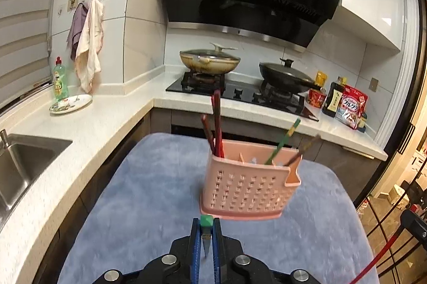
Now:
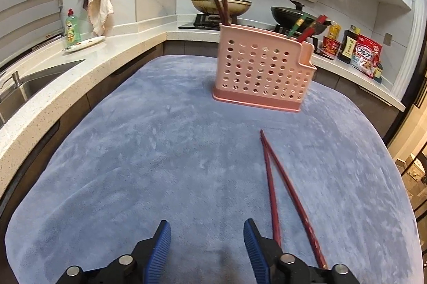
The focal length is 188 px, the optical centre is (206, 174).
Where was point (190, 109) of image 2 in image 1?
[180, 232]
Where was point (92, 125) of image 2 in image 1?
[93, 243]
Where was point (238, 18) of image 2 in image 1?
[226, 74]
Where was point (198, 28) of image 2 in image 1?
[185, 91]
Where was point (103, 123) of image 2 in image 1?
[102, 243]
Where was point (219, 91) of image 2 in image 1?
[207, 209]
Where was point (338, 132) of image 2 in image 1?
[314, 230]
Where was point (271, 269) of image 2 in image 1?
on the gripper
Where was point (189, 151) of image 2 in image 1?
hidden
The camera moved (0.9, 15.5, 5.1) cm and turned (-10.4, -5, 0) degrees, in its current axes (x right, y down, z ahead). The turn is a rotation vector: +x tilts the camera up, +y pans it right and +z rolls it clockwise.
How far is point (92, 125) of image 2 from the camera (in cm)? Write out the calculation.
Same point in image 1: (93, 243)
Lens distortion: too large to triangulate
Depth ≈ 26.9 cm
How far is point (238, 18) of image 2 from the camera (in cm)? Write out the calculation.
Same point in image 1: (226, 74)
Lens distortion: too large to triangulate
Depth ≈ 91.3 cm
